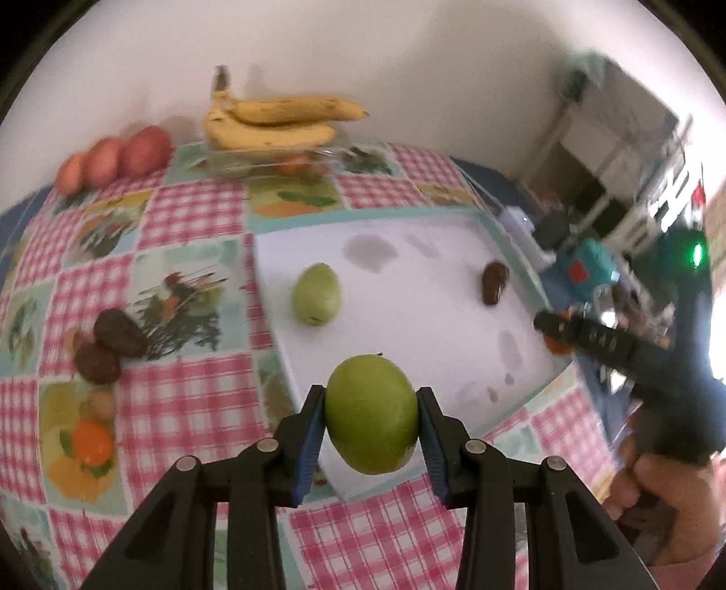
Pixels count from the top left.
less depth (the spot at pixel (315, 505) vs the spot at pixel (490, 227)) = spot at pixel (315, 505)
depth order the spot at pixel (190, 198) vs the spot at pixel (423, 186) - farther = spot at pixel (423, 186)
depth reading for the spot at pixel (352, 502) (millimetres) = 170
Distance (the spot at pixel (423, 186), the spot at pixel (315, 505)) (millimetres) = 430
the spot at pixel (561, 291) to the spot at pixel (190, 198) straight line (millimetres) = 548
extra camera distance the spot at pixel (561, 291) compared to the spot at pixel (224, 531) (millimetres) = 243
estimated 3D distance, the spot at pixel (490, 227) to the spot at pixel (224, 531) (millimetres) = 430
